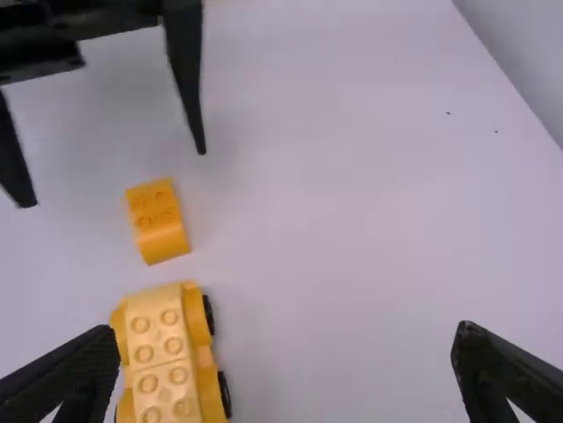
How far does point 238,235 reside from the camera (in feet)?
0.86

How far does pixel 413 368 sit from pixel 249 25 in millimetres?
346

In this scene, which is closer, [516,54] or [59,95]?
[59,95]

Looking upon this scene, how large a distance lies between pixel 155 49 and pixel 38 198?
0.575 ft

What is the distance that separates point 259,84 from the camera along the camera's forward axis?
0.33 meters

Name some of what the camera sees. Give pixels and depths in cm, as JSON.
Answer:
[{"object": "shorter orange-yellow block", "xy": [158, 220], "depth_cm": 23.8}, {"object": "white table", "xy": [352, 220], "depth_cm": 27.4}]

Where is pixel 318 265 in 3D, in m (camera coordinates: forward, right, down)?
(0.256, 0.027, 0.040)

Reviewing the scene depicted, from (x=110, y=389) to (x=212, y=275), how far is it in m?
0.16

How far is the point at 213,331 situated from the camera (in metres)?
0.23

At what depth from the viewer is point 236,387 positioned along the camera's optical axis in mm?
218

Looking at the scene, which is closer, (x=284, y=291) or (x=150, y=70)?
(x=284, y=291)

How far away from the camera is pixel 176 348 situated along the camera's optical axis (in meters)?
0.19

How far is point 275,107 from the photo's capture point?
1.036 ft

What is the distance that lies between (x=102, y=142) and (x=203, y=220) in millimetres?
112

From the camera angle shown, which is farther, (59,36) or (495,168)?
(495,168)

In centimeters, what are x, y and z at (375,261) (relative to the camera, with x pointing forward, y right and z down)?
(26.1, 7.0, 3.8)

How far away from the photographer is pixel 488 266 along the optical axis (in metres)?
0.27

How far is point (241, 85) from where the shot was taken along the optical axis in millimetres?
324
